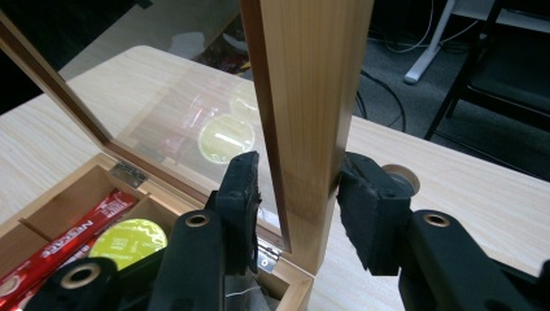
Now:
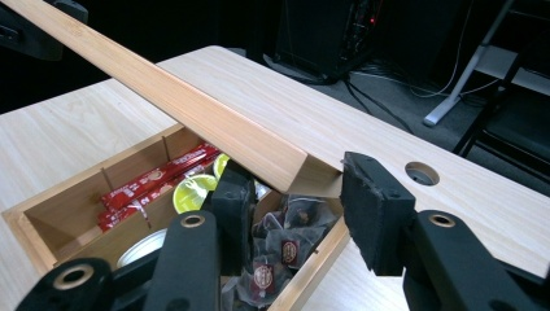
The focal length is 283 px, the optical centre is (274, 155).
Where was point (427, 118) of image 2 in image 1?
[408, 75]
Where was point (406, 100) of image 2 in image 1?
[384, 59]
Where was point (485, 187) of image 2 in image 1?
[477, 184]
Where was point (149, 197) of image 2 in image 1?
out of view
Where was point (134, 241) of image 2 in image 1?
out of view
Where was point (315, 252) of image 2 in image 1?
out of view
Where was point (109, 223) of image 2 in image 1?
out of view
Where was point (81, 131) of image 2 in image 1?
out of view
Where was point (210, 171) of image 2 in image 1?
hidden
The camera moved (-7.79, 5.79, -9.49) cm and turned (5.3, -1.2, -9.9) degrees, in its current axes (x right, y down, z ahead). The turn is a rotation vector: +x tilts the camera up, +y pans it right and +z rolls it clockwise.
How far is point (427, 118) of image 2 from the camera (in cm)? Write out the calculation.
In image 1: (408, 75)
Lens distortion: small
With the camera's turn undone = (408, 75) rotated by (-5.3, 1.2, 9.9) degrees = (422, 126)
Shift in y = 126 − 118 = 8 px, too small to triangulate
Depth ≈ 161.9 cm
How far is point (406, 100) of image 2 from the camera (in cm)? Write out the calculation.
In image 1: (384, 59)
Lens distortion: small
With the camera's turn undone = (384, 59) rotated by (-5.3, 1.2, 9.9) degrees = (401, 107)
Shift in y = 107 − 100 = 7 px, too small to triangulate
Depth ≈ 182.0 cm
